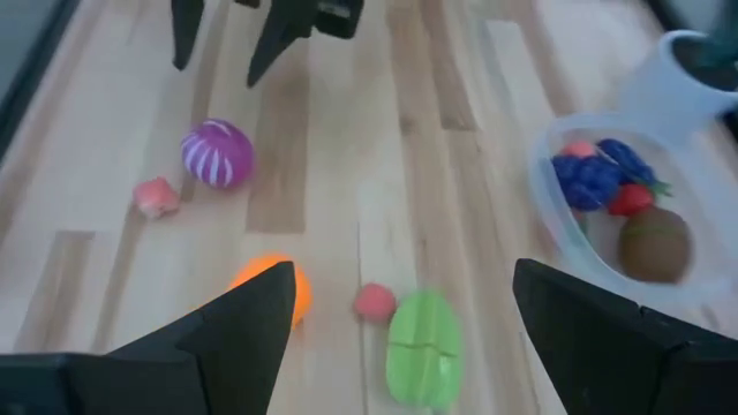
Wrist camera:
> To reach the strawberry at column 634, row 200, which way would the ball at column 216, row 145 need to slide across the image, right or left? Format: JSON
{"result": "right"}
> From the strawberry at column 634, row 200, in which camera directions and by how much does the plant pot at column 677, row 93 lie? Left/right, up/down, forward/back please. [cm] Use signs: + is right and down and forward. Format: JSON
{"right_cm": 7.3, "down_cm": -10.5, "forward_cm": 4.3}
